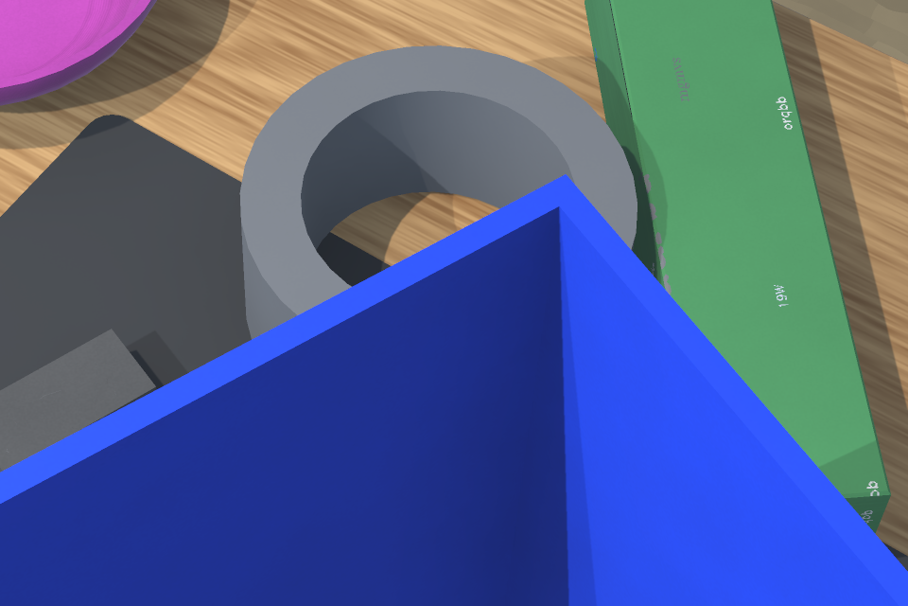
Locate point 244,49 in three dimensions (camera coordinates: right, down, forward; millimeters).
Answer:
(-66, -79, 732)

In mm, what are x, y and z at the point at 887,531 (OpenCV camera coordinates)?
(120, 63, 646)

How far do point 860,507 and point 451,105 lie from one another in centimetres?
16.3

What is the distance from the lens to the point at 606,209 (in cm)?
64.3

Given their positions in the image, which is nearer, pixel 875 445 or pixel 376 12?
pixel 875 445

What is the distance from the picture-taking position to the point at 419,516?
1.622ft

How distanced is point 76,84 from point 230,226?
0.073 meters

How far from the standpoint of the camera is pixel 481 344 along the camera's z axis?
0.452 meters

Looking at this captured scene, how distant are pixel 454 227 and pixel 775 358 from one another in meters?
0.116

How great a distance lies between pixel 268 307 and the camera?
2.079 ft

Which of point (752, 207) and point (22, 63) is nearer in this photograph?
point (752, 207)

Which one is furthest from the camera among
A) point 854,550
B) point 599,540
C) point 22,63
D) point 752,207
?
point 22,63

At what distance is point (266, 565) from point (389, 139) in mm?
233

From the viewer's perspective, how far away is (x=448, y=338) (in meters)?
0.442

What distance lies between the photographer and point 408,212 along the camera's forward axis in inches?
27.55

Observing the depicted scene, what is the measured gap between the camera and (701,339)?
414mm

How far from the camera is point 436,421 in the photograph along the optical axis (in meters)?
0.465
